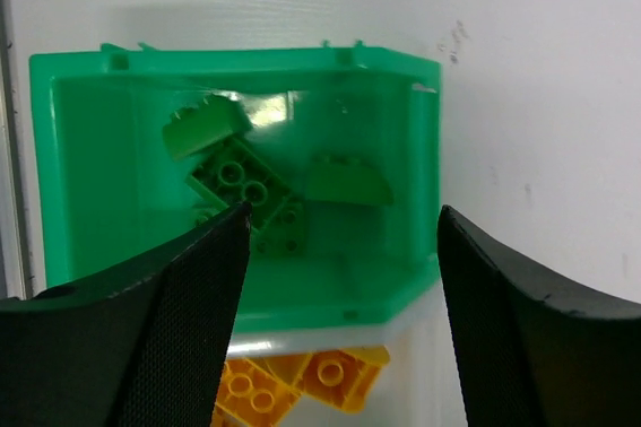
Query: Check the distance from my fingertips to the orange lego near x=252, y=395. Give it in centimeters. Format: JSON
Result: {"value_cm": 16.1}
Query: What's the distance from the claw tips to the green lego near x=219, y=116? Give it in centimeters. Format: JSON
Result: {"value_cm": 9.3}
